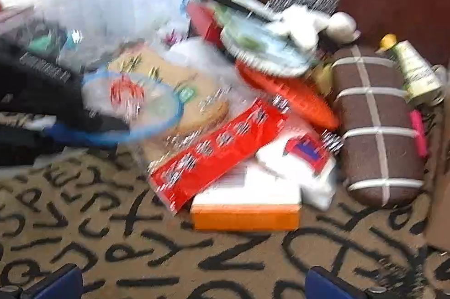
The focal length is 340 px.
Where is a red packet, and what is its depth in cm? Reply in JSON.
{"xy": [183, 175], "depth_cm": 22.6}
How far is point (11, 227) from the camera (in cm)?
23.5
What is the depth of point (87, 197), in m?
0.258
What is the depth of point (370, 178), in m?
0.209
